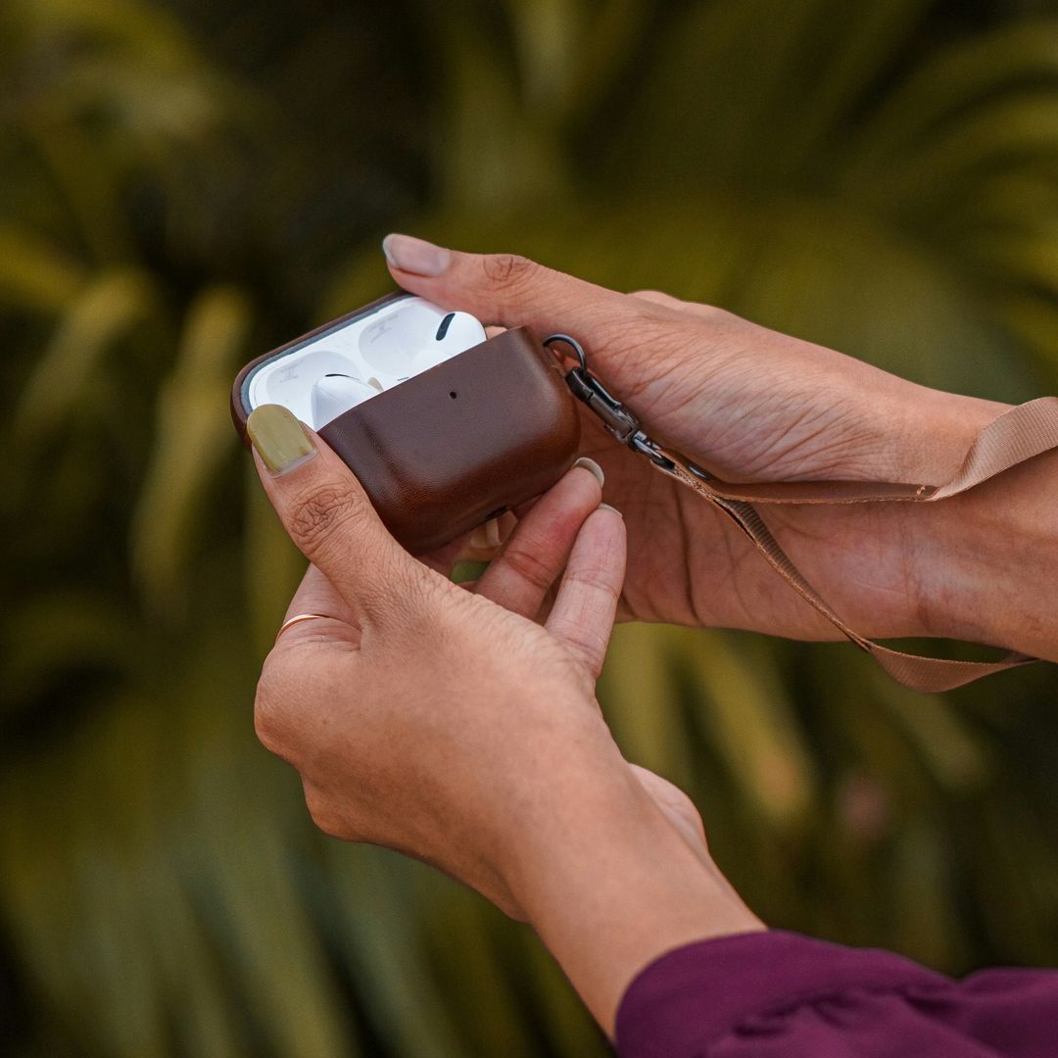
What is the real-world size of the brown leather case seen at (454, 439) at its longest?
A) 6cm
B) 1cm
C) 3cm
Answer: A
Estimate how far the metal carabiner clip seen at (606, 405) lies from the brown leather case seen at (454, 439) in the physical scene.
A) 3cm
B) 4cm
C) 2cm
D) 1cm
Answer: B
